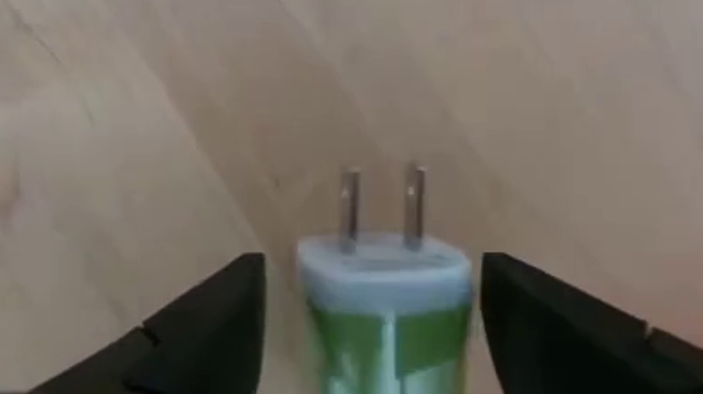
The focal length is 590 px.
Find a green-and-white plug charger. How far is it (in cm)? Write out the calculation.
Location: (387, 340)
Edge pixels: (314, 325), (471, 306)
Apparent span = √((471 - 314)² + (325 - 306)²) = 158 px
Real span ≈ 2.8 cm
Distance = focal length × real span / apparent span = 590 × 2.8 / 158 = 10.5 cm
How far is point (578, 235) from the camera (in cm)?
13.4
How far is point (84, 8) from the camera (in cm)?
11.7
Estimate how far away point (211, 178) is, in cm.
12.4
